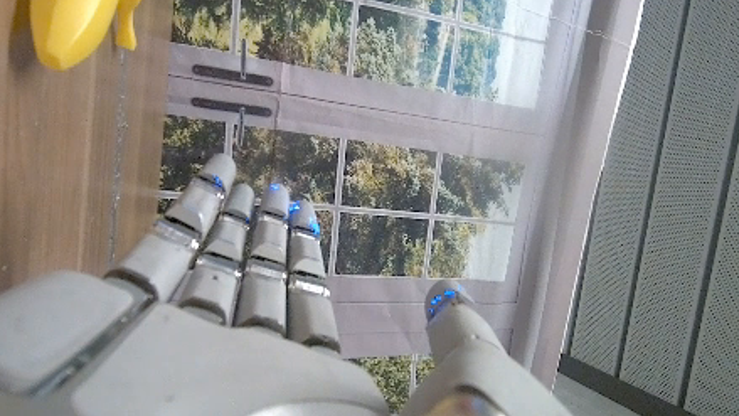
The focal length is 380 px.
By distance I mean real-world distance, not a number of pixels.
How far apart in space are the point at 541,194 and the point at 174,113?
734 millimetres

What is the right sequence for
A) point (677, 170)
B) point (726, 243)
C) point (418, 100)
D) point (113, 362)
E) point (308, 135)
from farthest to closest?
1. point (677, 170)
2. point (726, 243)
3. point (418, 100)
4. point (308, 135)
5. point (113, 362)

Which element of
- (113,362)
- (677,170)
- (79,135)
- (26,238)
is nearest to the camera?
(113,362)

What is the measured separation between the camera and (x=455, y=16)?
74.6cm

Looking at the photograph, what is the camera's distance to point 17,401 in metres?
0.044

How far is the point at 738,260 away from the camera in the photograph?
4.011 feet

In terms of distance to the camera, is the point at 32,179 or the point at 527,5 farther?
the point at 527,5

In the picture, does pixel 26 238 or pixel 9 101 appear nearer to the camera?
pixel 9 101

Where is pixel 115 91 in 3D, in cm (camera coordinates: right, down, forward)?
(-21.8, -9.2, 30.6)

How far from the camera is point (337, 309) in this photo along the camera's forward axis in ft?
2.324

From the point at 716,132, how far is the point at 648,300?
20.68 inches

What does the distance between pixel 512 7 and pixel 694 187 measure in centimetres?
99.2

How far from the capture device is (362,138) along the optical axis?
27.58 inches

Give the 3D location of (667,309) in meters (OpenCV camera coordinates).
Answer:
(0.970, 0.315, 1.358)

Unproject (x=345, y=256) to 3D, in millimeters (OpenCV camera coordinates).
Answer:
(-47, 86, 706)

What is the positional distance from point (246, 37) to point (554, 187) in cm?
67.5

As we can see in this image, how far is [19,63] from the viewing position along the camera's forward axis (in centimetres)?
15.9

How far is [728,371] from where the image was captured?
119.7 cm

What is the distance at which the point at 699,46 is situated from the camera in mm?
1421

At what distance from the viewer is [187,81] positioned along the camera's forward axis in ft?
1.910

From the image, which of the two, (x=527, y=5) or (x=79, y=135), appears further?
(x=527, y=5)

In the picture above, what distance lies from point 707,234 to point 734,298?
185 mm

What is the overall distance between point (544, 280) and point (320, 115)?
0.592m
